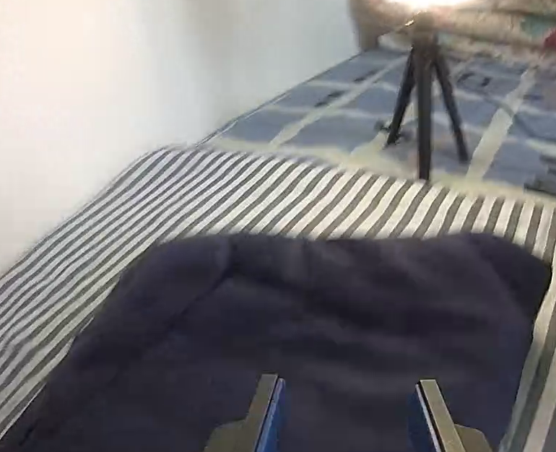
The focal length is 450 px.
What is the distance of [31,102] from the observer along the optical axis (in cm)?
49.9

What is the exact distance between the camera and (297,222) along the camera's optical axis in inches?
18.84

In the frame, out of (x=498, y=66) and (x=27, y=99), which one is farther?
(x=498, y=66)

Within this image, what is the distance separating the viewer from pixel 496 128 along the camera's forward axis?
1.989 feet

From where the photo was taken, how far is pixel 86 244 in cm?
52.6

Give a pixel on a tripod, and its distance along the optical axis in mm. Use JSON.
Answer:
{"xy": [424, 108], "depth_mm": 490}

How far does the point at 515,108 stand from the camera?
26.01 inches

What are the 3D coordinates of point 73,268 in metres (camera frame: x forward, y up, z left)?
(0.490, -0.044, 0.245)

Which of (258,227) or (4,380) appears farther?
(258,227)

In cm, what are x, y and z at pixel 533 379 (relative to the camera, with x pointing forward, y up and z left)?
(26.2, -10.6, -17.7)

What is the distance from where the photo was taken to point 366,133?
0.651 meters

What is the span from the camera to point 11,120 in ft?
1.583

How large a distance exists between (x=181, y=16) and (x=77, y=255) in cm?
39.3

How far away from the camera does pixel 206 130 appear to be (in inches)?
29.48

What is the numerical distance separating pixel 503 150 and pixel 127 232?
503 mm

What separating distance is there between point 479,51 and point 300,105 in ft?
1.526

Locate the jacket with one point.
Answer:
[337, 318]

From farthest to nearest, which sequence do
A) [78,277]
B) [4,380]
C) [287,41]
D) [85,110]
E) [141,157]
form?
[287,41] → [141,157] → [85,110] → [78,277] → [4,380]

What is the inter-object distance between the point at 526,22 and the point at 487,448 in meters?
1.012
